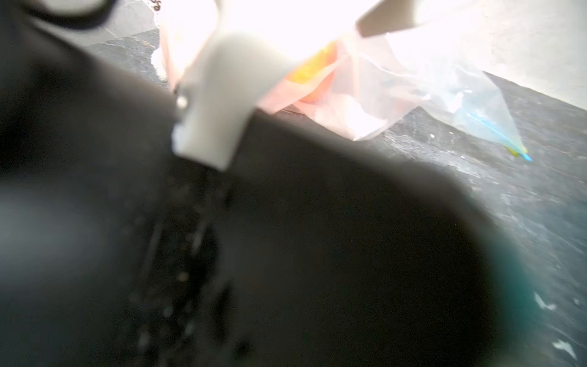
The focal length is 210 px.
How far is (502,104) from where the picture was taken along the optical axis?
0.912 feet

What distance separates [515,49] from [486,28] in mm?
51

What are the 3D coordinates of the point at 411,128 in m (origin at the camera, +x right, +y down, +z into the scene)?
(0.148, -0.059, 0.237)

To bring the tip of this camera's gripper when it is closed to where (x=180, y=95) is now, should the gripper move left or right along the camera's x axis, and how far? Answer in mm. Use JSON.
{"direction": "left", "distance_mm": 19}

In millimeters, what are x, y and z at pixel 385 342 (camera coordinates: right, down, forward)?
(35, 50, 70)

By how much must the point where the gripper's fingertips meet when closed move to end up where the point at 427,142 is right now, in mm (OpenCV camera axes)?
(158, -93, 130)

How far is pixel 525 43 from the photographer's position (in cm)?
31.3

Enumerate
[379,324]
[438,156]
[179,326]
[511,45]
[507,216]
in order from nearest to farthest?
[179,326] → [379,324] → [507,216] → [438,156] → [511,45]

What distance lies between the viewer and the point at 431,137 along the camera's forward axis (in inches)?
9.05

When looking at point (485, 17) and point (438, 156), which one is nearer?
point (438, 156)

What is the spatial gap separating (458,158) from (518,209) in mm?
61

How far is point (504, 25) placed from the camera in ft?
1.049

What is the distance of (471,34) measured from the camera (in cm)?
34.9

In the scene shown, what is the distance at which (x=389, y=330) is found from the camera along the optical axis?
71mm

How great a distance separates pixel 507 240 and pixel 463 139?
0.114 meters

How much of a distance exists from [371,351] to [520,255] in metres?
0.188

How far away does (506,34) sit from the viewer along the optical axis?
322 millimetres

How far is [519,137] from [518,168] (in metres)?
0.057

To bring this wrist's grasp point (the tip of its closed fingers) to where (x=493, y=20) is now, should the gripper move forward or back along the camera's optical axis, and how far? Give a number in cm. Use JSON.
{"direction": "forward", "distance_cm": 23.0}

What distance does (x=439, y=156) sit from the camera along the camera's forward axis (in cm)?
21.5

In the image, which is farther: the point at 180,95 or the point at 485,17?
the point at 485,17

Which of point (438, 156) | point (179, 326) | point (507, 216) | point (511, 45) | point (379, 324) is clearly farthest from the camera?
point (511, 45)

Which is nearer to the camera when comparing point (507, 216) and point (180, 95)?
point (180, 95)

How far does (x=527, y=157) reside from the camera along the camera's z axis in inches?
8.38

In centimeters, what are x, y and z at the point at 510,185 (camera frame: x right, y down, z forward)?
(21.9, 0.1, 19.8)

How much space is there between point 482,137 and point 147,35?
50.9cm

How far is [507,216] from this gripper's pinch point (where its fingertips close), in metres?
0.212
